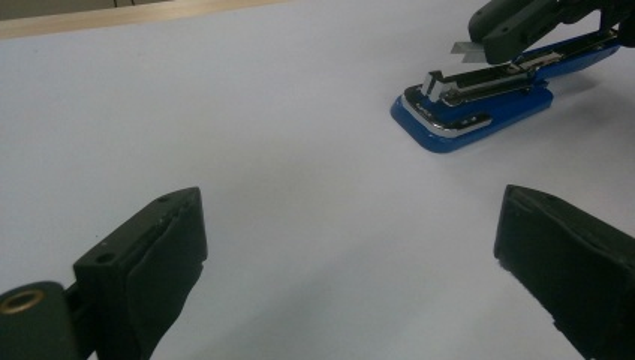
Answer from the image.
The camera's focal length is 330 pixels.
does pixel (433, 84) exceed 50 centimeters in distance from the camera
Write 1 for yes and 0 for no. 0
What is the distance between the camera and pixel (113, 59)? (in cm) Round it. Tell me briefly. It's 26 centimeters away.
Please determine whether pixel (330, 66) is closer to the camera than pixel (138, 221). Write 1 for yes and 0 for no. 0
Can you tell how much farther the camera is from pixel (178, 108) than from pixel (421, 227)? (in cm) Round it. Tell me briefly. 5 centimeters, approximately.
